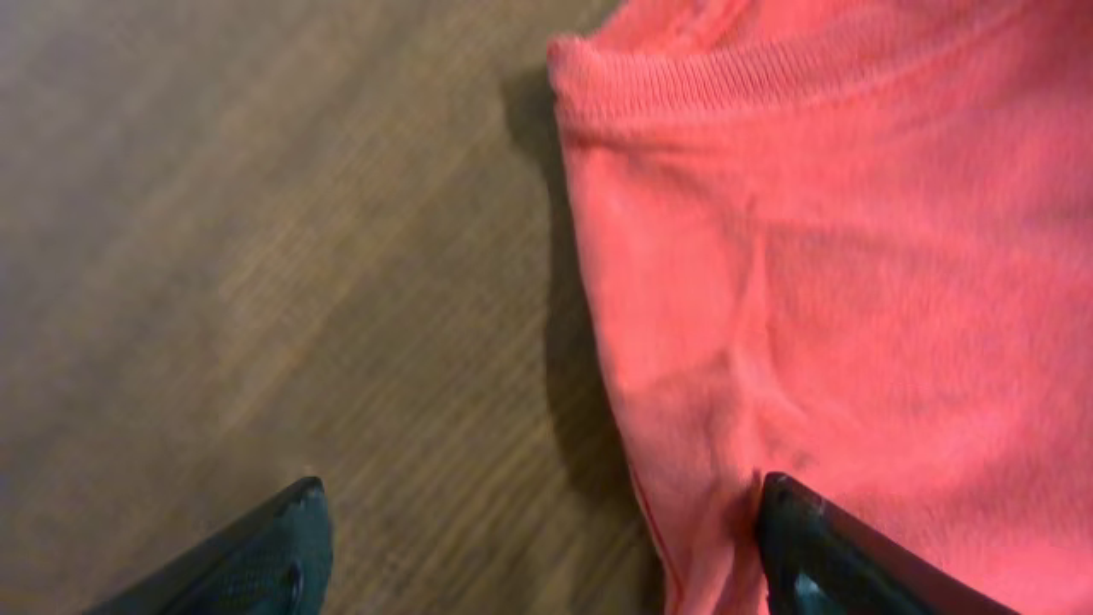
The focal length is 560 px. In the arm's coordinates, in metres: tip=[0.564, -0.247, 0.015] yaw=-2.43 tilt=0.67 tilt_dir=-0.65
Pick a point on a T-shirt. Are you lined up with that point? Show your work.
T-shirt: at (829, 147)
Where the gripper would land, going straight down: (561, 489)
Gap right in the image: about 0.058 m
Gap up in the image: about 0.072 m
Image right, in the arm's axes = (cos(yaw), sin(yaw)) = (cos(-2.43), sin(-2.43)) = (-0.757, -0.653)
Image up, in the arm's axes = (-sin(yaw), cos(yaw)) = (0.653, -0.757)
Move = gap right * image right + gap up * image up = 0.058 * (-0.757, -0.653) + 0.072 * (0.653, -0.757) = (0.003, -0.092) m
Goal = tip + move = (0.564, -0.247) + (0.003, -0.092) = (0.567, -0.339) m
Length of the move = sqrt(0.003^2 + (-0.092)^2) = 0.092 m
Lined up (within 0.02 m)? 0.092 >= 0.02, so no
